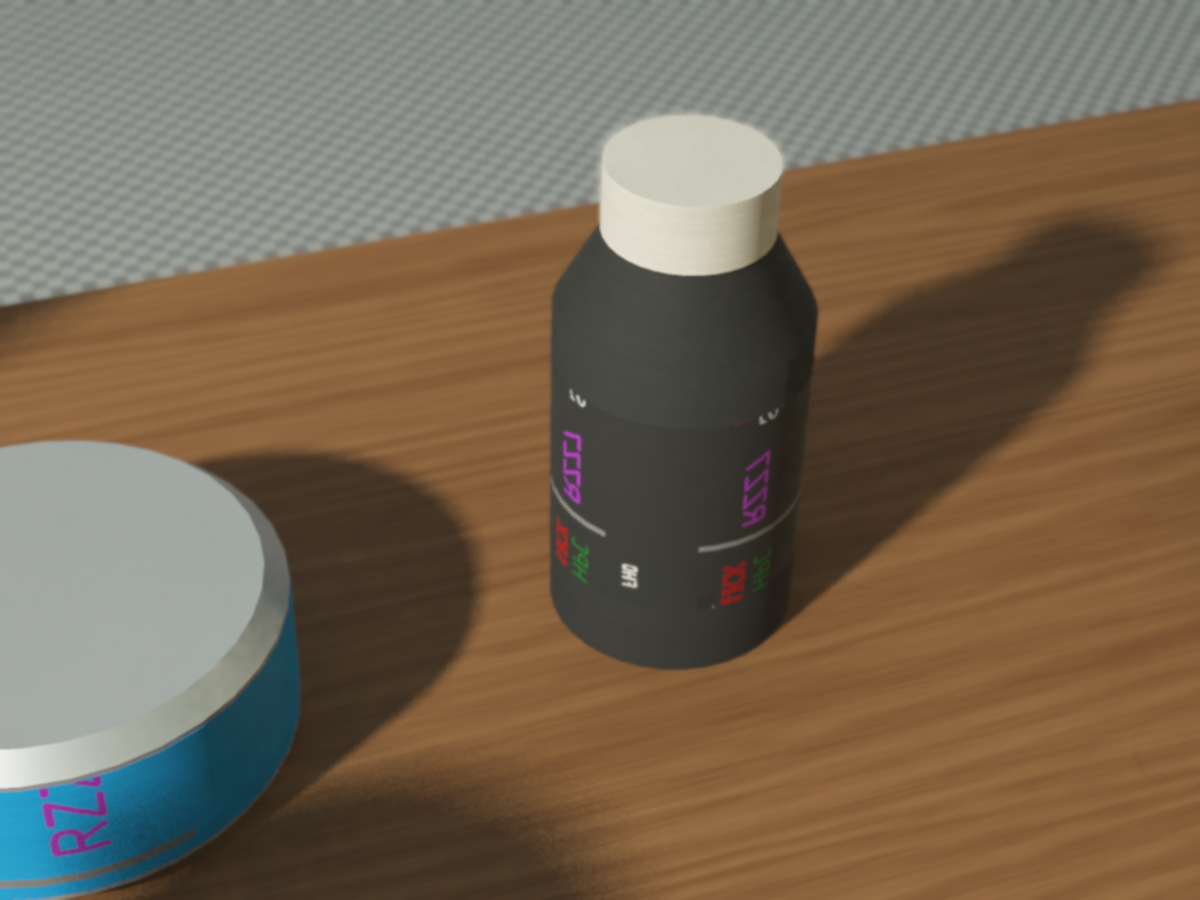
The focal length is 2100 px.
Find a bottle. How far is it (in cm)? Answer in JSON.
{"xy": [679, 401], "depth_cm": 35.0}
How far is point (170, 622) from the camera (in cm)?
34.5
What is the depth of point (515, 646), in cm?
39.2
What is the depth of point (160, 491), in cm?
37.1
